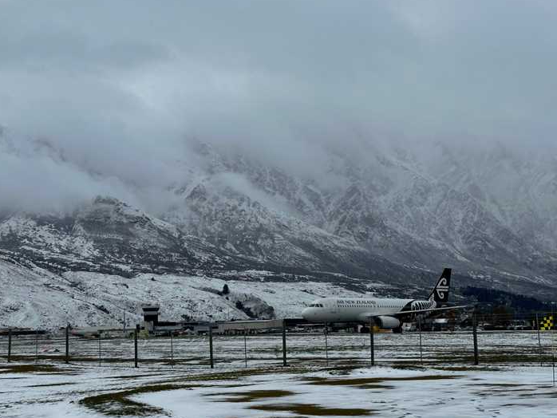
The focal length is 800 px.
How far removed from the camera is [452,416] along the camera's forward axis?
17787 millimetres

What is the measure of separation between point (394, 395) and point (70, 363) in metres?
33.1

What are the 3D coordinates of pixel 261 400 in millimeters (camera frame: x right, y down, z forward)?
(-476, 5324, 22172)

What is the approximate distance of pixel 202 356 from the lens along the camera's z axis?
56.0 meters

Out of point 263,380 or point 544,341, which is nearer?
point 263,380

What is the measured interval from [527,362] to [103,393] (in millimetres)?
21293

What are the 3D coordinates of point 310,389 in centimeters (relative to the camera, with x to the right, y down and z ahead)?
(99, 569, 2516)

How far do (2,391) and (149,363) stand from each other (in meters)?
20.7

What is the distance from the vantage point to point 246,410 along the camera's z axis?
19.9 m

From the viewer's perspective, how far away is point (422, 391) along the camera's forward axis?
23.6m

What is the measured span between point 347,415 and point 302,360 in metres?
28.7

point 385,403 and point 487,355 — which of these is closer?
point 385,403

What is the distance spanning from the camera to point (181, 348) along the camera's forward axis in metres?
74.7

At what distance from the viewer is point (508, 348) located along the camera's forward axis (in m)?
56.0

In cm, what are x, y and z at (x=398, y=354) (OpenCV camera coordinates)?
(748, 908, 4977)

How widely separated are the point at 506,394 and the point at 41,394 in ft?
49.9

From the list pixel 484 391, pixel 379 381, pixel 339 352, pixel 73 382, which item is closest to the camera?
pixel 484 391

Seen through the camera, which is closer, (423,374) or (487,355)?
(423,374)

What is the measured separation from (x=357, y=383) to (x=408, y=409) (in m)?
8.10

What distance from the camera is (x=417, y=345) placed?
67.2 m

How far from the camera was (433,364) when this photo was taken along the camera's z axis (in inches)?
1480

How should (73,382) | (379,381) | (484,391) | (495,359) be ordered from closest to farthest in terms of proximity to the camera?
(484,391), (379,381), (73,382), (495,359)

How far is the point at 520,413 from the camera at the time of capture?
17917 millimetres
